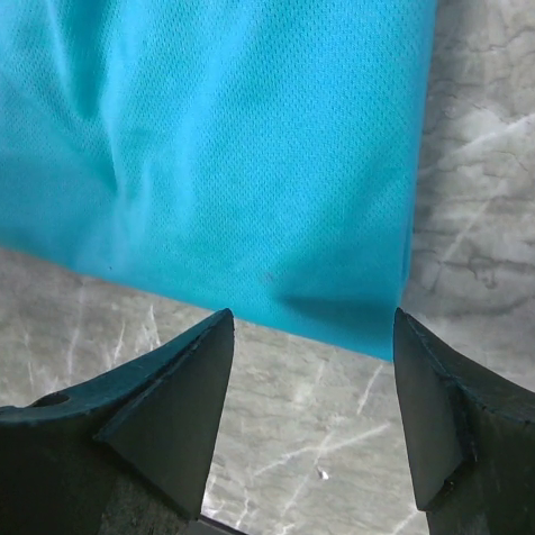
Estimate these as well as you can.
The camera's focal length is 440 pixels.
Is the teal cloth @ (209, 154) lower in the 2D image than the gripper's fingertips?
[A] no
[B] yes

[A]

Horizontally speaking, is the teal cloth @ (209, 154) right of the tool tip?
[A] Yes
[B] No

[B]

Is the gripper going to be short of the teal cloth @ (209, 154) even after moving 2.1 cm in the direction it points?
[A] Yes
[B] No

[A]

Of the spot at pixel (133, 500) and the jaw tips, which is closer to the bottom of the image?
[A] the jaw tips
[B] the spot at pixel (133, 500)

[B]

